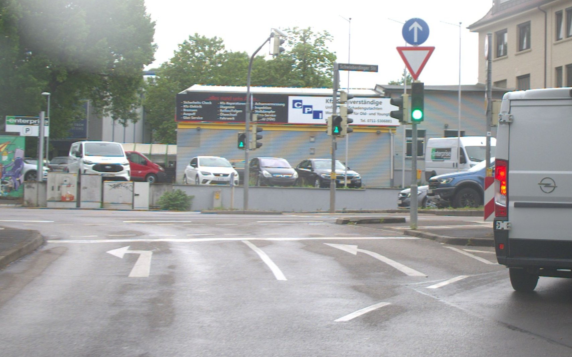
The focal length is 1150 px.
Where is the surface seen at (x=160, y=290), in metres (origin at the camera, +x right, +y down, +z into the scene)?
(-1.30, 1.15, 11.92)

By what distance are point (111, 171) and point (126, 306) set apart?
3549cm

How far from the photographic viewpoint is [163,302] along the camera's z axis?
11.1 meters

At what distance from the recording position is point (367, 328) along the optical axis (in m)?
9.83

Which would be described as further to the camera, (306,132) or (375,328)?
(306,132)

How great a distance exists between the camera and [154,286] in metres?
12.3

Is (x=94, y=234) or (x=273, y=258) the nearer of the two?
(x=273, y=258)

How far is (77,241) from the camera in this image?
61.2 feet

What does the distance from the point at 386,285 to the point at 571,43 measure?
54.0 metres

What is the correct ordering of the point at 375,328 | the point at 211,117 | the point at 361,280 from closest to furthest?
the point at 375,328
the point at 361,280
the point at 211,117

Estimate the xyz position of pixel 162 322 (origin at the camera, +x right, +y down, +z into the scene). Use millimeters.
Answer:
(-1042, 1209, 9714)

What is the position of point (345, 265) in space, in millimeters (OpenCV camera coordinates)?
(780, 1135, 15030)

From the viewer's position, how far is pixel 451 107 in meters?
69.3

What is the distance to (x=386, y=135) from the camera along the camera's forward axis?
64.3 m

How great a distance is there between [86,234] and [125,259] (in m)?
5.31

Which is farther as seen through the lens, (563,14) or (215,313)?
(563,14)

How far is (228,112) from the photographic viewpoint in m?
64.1

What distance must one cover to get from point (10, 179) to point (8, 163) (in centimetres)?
67

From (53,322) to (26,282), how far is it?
2.78 meters

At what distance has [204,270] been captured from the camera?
1427 cm

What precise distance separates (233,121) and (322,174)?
17.6 metres

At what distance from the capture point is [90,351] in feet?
27.2

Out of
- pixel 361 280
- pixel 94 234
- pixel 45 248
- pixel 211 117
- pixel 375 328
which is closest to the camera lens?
pixel 375 328
